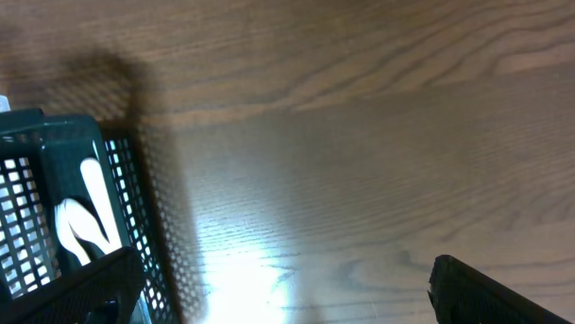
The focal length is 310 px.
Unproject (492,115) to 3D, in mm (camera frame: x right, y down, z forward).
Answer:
(226, -51, 338)

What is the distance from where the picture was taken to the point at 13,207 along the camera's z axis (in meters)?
0.286

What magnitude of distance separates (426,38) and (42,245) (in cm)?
45.5

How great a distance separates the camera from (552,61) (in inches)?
13.09

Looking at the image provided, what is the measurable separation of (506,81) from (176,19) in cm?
35.9

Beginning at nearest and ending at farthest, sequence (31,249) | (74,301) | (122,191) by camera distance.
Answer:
(74,301)
(122,191)
(31,249)

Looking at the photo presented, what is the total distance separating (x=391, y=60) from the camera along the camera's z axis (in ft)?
1.071

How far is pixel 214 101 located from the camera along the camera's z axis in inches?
12.83

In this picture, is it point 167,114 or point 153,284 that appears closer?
point 153,284

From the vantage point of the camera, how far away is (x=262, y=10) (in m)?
0.315

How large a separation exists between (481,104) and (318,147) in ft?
0.606

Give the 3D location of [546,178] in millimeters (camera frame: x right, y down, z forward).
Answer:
(296, 18, 351)

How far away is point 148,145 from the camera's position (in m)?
0.330

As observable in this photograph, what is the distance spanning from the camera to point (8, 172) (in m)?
0.286

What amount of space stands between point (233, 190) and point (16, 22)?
0.280 meters

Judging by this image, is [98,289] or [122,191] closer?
[98,289]

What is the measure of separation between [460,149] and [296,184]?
18.7cm

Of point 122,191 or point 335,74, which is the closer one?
point 122,191

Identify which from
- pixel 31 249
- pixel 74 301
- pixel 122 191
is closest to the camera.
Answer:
pixel 74 301

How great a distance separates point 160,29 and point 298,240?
0.271 m

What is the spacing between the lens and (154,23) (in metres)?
0.313

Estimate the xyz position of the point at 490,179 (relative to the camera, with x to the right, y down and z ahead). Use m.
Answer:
(0.231, 0.020, 0.349)

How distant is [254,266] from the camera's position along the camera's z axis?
35.3cm
